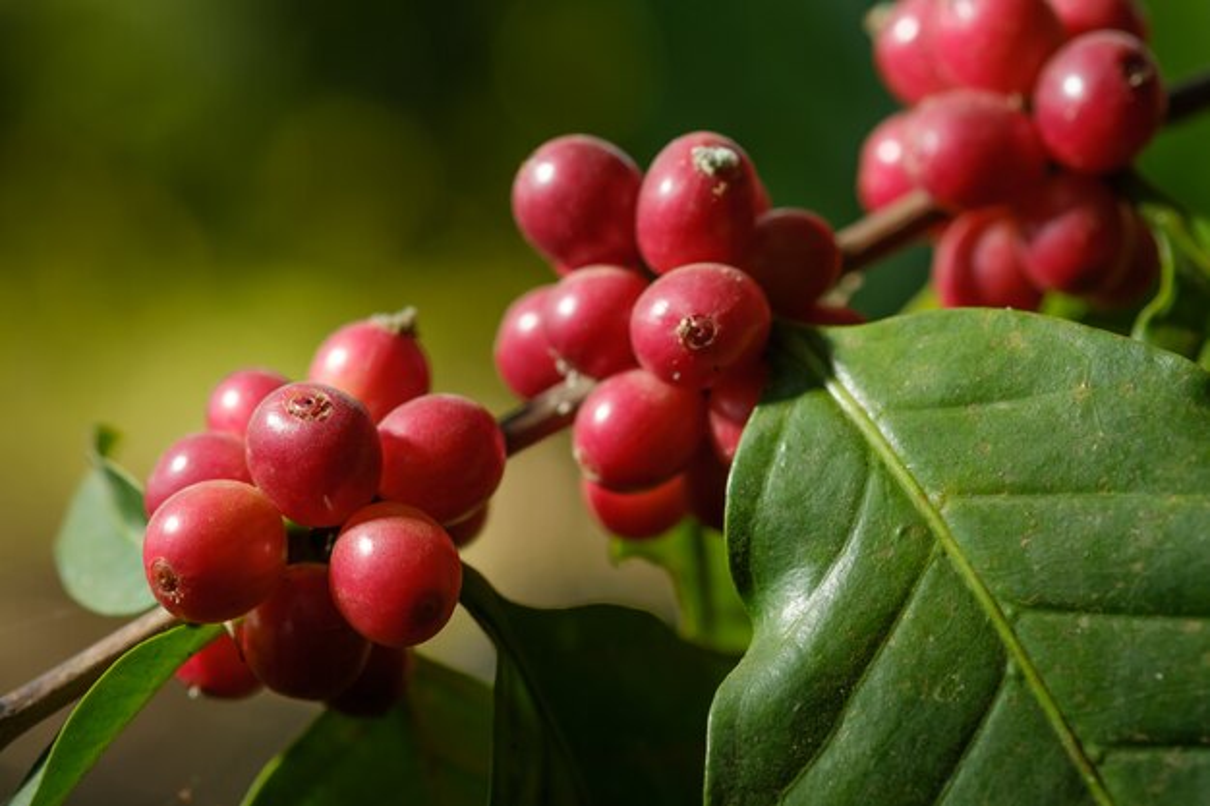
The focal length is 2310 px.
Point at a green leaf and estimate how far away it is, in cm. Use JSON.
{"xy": [105, 538], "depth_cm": 26.6}
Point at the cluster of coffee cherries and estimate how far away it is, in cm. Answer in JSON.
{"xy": [658, 314], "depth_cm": 22.4}
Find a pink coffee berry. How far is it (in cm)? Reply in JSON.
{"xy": [314, 453], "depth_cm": 21.1}
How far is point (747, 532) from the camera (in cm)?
21.5
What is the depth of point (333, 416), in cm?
21.2
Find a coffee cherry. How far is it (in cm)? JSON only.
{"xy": [213, 551], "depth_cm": 20.9}
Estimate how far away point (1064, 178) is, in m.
0.260
